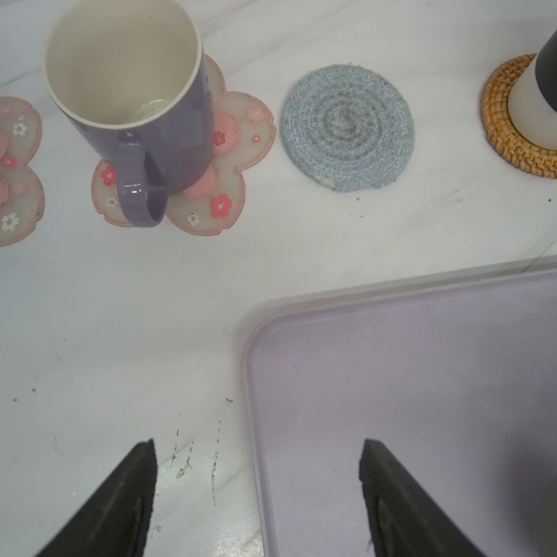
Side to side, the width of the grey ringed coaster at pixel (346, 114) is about 4 inches.
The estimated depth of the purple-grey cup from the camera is 9 inches.
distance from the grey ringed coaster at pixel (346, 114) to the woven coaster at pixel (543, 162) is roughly 6 inches
